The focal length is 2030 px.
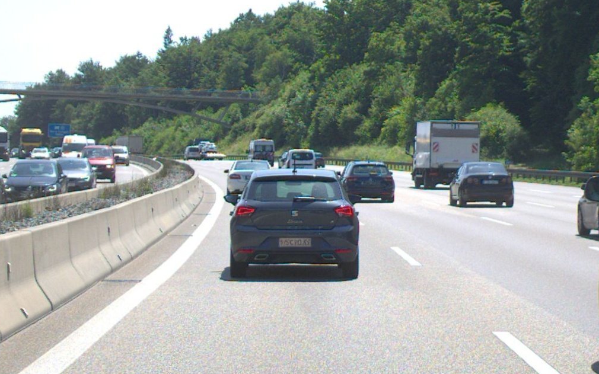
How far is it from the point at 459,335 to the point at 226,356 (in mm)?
2780

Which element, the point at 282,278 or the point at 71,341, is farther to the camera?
the point at 282,278

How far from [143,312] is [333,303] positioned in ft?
8.06

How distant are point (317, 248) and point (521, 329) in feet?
20.6

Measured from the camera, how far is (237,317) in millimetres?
20110

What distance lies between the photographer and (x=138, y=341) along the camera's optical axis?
17.5 meters

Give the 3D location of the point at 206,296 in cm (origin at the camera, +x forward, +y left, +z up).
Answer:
(2310, 105, -124)

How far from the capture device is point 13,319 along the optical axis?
1717 cm

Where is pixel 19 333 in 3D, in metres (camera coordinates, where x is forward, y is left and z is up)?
(16.98, 2.33, -1.22)

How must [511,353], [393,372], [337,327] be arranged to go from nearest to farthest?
[393,372], [511,353], [337,327]

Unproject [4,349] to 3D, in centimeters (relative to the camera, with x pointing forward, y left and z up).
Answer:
(1613, 233, -128)

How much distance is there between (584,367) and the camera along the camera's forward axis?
15452mm

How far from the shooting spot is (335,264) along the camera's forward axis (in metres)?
24.9

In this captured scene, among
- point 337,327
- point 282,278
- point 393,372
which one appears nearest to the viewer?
point 393,372

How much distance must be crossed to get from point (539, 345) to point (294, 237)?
8007 millimetres

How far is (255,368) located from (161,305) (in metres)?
6.80

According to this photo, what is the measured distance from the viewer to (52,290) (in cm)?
2001

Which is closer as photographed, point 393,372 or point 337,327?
point 393,372

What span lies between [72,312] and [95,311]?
11.5 inches

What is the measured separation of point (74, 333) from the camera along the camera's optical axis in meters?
18.1

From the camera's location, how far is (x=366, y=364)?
15527 millimetres

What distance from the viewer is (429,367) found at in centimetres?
1526
